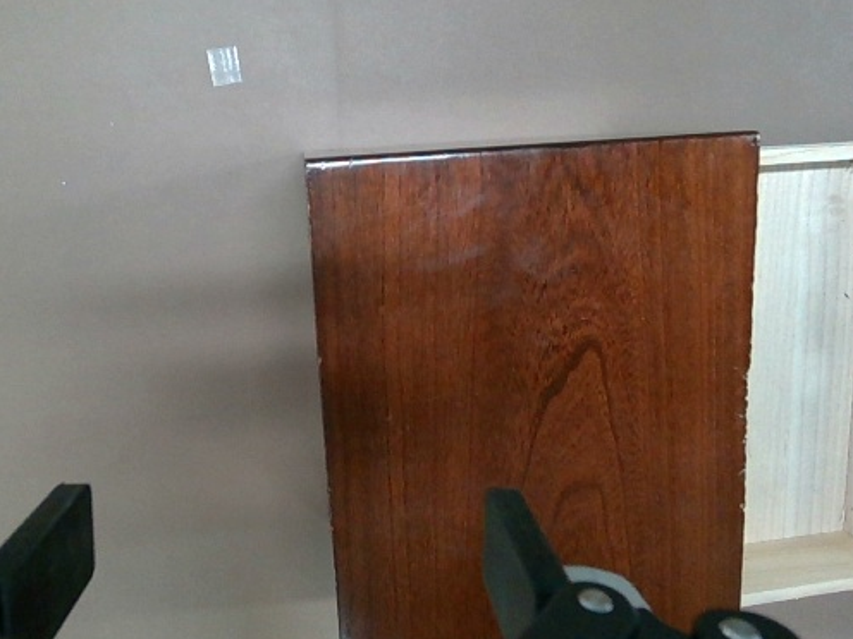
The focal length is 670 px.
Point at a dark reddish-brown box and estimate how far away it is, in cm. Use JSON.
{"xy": [533, 382], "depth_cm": 38.5}
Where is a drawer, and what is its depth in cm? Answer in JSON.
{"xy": [810, 347], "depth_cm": 50.2}
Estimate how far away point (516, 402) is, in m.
0.386
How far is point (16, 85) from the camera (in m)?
0.540
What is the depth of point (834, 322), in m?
0.499
